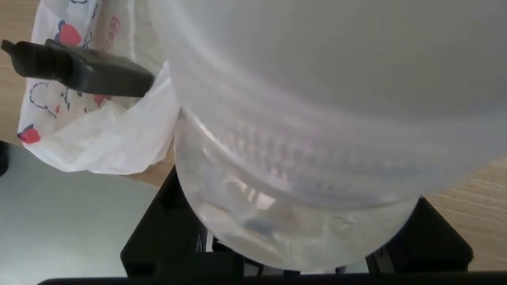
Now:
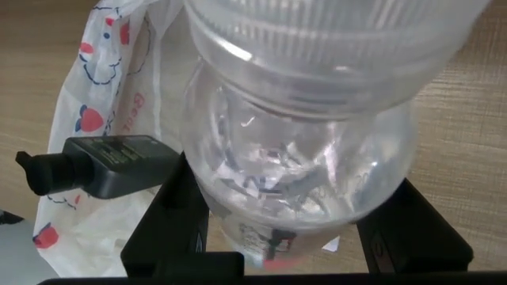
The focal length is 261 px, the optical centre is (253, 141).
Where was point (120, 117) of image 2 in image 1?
[97, 39]
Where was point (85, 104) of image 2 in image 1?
[63, 19]
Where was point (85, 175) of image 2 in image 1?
[64, 69]
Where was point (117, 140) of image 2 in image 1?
[95, 51]
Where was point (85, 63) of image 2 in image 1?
out of view
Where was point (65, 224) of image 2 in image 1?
[47, 128]
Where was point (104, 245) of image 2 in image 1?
[84, 145]
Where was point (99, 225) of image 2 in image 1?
[78, 130]
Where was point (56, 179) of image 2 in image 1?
[40, 64]
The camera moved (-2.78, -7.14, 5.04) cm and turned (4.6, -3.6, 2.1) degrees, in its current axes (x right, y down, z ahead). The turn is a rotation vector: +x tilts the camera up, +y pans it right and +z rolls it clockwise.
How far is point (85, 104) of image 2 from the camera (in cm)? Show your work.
Same point in image 1: (63, 19)
Lens distortion: small
Corrected for the turn = (63, 19) rotated by (-4.6, 3.6, -2.1) degrees = (89, 54)
Parallax in y = 54 - 104 = -50 px
Pixels from centre = 54 - 141 = -87 px
Depth = (focal length * move down - pixels from centre * move ahead) / parallax = (261 * (-7.14) - (-87) * 5.04) / (-50) = (-1863.54 - (-438.48)) / (-50) = -1425.06 / (-50) = 28.5 cm
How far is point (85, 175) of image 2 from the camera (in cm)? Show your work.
Same point in image 1: (64, 69)
Lens distortion: small
Corrected for the turn = (64, 69) rotated by (-4.6, 3.6, -2.1) degrees = (89, 100)
Parallax in y = 100 - 175 = -75 px
Pixels from centre = 100 - 141 = -41 px
Depth = (focal length * move down - pixels from centre * move ahead) / parallax = (261 * (-7.14) - (-41) * 5.04) / (-75) = (-1863.54 - (-206.64)) / (-75) = -1656.9 / (-75) = 22.1 cm
